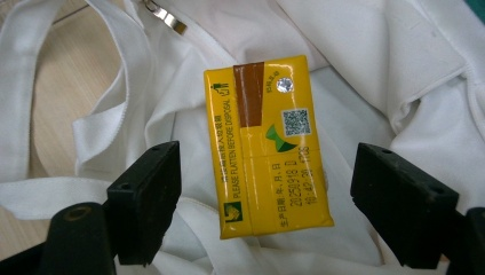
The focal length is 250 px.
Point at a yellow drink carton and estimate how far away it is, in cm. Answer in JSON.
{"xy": [269, 144], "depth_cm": 9.0}
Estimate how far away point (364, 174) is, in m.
0.09
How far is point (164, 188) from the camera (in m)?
0.08
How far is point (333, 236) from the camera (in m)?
0.19
